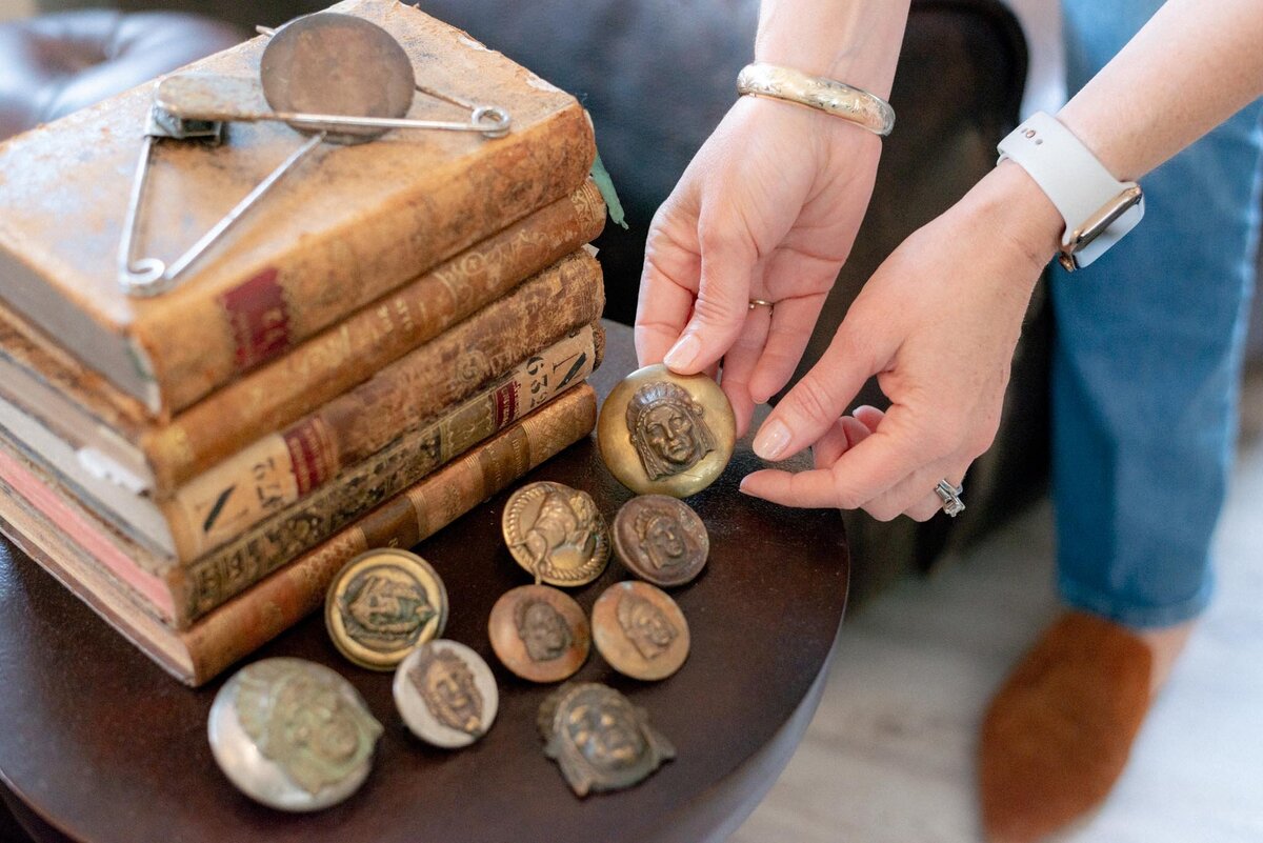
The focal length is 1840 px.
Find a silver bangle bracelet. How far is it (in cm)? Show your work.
Pixel: (817, 95)
Opposite edges: (740, 72), (893, 118)
Apparent span = √((893 − 740)² + (118 − 72)²) = 160 px
Actual span ≈ 6.3 cm
Distance = focal length × actual span ÷ apparent span = 1840 × 6.3 ÷ 160 = 72.5 cm
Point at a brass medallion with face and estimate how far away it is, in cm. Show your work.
Pixel: (292, 735)
Opposite edges: (214, 703), (372, 765)
Apparent span = √((372 − 214)² + (765 − 703)²) = 170 px
Actual span ≈ 5.4 cm
Distance = focal length × actual span ÷ apparent span = 1840 × 5.4 ÷ 170 = 58.4 cm
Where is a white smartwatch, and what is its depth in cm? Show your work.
Pixel: (1075, 188)
Opposite edges: (1023, 120), (1116, 242)
Apparent span = √((1116 − 1023)² + (242 − 120)²) = 153 px
Actual span ≈ 5.9 cm
Distance = focal length × actual span ÷ apparent span = 1840 × 5.9 ÷ 153 = 71.0 cm
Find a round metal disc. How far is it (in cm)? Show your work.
Pixel: (337, 74)
Opposite edges: (263, 56), (413, 91)
Apparent span = √((413 − 263)² + (91 − 56)²) = 154 px
Actual span ≈ 5.3 cm
Distance = focal length × actual span ÷ apparent span = 1840 × 5.3 ÷ 154 = 63.3 cm
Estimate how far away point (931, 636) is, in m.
1.084
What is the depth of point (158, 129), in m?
0.626
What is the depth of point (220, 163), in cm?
62.6
